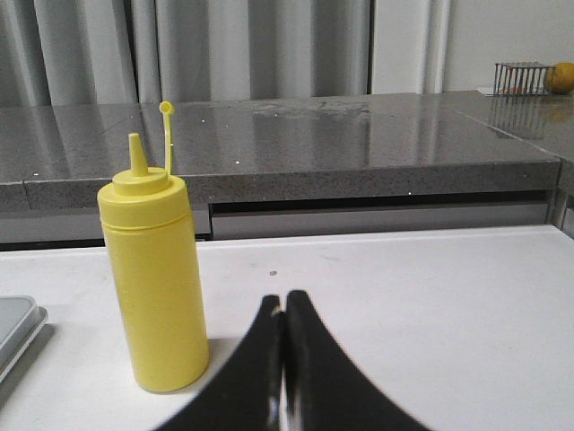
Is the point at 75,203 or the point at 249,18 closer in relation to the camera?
the point at 75,203

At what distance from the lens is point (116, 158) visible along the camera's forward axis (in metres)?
0.65

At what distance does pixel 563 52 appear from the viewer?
3.614 ft

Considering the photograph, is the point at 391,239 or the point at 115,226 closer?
the point at 115,226

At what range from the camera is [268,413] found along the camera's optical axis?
64 mm

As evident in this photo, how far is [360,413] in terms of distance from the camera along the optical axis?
0.06 meters

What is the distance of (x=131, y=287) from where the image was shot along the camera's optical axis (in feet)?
1.04

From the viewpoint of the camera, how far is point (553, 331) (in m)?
0.41

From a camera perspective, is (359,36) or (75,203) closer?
(75,203)

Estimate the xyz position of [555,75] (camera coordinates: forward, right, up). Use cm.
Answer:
(100.7, 61.3, 29.2)

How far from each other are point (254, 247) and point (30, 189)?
0.29 metres

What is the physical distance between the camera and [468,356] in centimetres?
38.1

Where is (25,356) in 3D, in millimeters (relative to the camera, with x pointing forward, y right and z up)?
(395, -229, -134)

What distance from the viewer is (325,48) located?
112.4cm

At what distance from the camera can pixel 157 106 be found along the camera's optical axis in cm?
104.6

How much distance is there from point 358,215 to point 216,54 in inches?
28.75

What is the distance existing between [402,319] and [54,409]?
1.011ft

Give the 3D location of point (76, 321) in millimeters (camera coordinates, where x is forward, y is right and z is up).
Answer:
(445, -207, -116)

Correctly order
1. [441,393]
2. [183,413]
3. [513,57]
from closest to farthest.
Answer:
[183,413] → [441,393] → [513,57]

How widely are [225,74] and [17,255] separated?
726 mm

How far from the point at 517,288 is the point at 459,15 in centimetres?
82.2

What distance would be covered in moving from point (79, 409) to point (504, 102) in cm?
95.7

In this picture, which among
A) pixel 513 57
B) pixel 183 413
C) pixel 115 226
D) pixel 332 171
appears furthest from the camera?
pixel 513 57
